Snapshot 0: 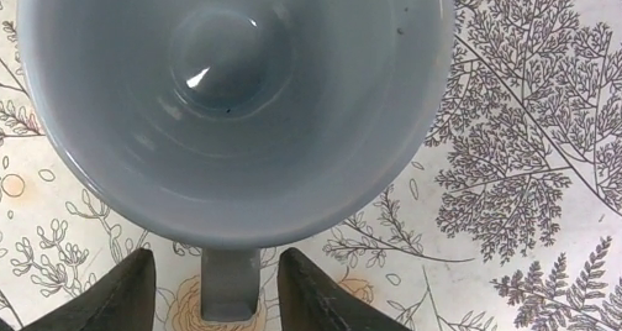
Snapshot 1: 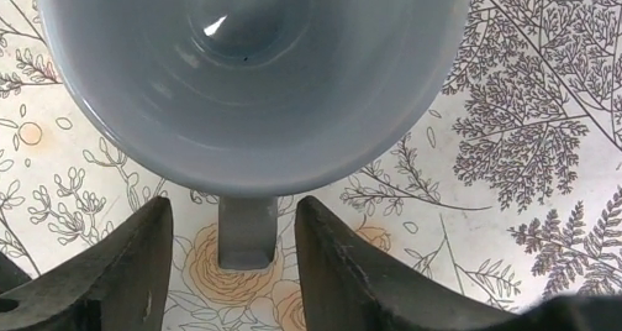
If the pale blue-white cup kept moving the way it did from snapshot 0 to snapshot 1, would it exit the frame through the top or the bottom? The top
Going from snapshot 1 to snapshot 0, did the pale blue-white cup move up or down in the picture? Down
